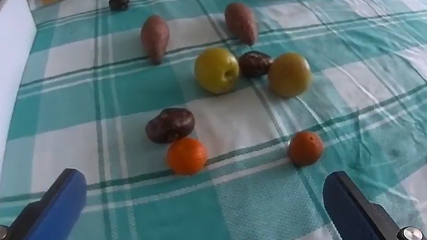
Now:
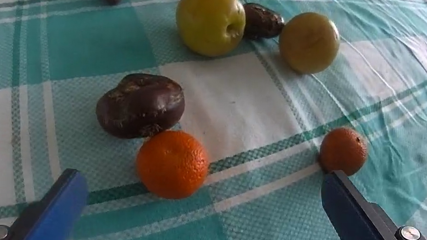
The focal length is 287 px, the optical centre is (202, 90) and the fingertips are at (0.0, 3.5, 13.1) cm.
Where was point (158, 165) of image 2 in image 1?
[177, 157]
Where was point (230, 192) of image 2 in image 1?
[222, 173]
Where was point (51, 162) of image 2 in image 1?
[121, 161]
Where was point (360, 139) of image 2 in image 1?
[314, 138]
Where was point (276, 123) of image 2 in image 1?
[260, 132]
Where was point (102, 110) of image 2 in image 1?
[148, 129]
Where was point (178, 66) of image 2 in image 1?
[198, 101]
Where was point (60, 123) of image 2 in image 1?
[126, 139]
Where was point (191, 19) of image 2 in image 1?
[203, 71]
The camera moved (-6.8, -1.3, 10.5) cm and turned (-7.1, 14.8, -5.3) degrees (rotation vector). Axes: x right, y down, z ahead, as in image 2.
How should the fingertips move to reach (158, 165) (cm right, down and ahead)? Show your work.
Same point in image 1: (177, 157)
Lens distortion: small
Without the rotation = (177, 157) rotated by (7.1, -14.8, 5.3) degrees = (95, 117)
Shift in x = 95 - 158 = -63 px
Pixels from centre = 95 - 202 = -107 px
Depth = (focal length * move right - pixels from centre * move ahead) / shift = (287 * (-6.8) - (-107) * 10.5) / (-63) = (-1951.6 - (-1123.5)) / (-63) = -828.1 / (-63) = 13.1 cm
Right of the camera ≈ -2.1 cm
Down from the camera ≈ 3.6 cm
Offset = (right, down, depth) - fingertips = (-2.1, 3.6, 13.1) - (0.0, 3.5, 13.1) = (-2.1, 0.1, 0.0) cm
Would closing now pinch that exact spot? maybe
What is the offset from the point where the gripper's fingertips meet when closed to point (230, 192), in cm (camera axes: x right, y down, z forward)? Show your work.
Same point in image 1: (222, 173)
Lens distortion: small
Without the rotation = (222, 173) rotated by (7.1, -14.8, 5.3) degrees = (142, 135)
Shift in x = 142 - 230 = -88 px
Pixels from centre = 142 - 202 = -60 px
Depth = (focal length * move right - pixels from centre * move ahead) / shift = (287 * (-6.8) - (-60) * 10.5) / (-88) = (-1951.6 - (-630)) / (-88) = -1321.6 / (-88) = 15.0 cm
Right of the camera ≈ 1.5 cm
Down from the camera ≈ 5.6 cm
Offset = (right, down, depth) - fingertips = (1.5, 5.6, 15.0) - (0.0, 3.5, 13.1) = (1.5, 2.1, 1.9) cm
Would closing now pinch that exact spot? no
